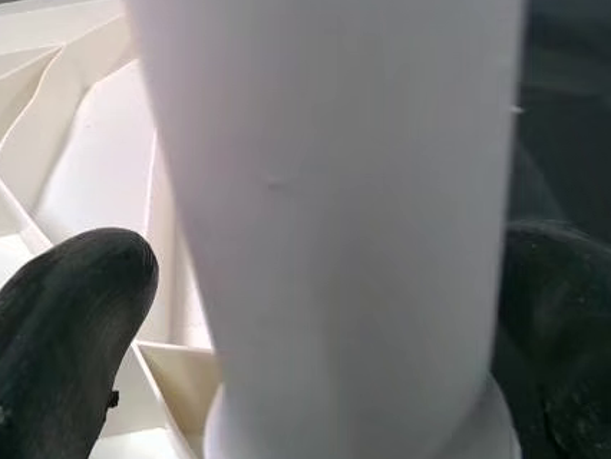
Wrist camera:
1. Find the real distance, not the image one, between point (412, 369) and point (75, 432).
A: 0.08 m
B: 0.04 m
B
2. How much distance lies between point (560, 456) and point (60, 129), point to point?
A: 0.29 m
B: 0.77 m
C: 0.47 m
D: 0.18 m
A
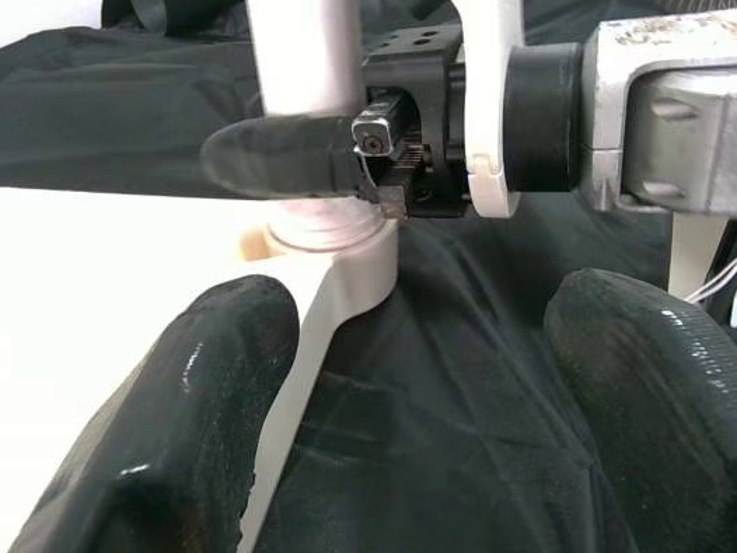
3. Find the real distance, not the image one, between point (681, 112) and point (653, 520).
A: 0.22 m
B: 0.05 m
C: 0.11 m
C
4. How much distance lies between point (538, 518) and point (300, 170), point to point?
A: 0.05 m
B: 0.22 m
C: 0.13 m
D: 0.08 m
C
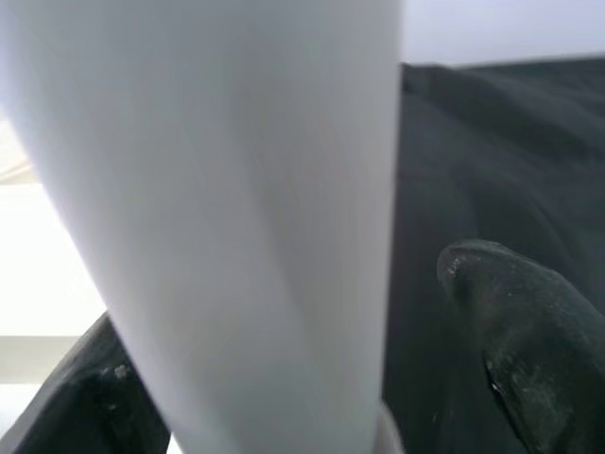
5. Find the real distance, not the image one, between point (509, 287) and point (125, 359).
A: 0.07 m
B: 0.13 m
A
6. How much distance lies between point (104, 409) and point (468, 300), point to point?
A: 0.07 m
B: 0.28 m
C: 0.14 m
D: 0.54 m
A
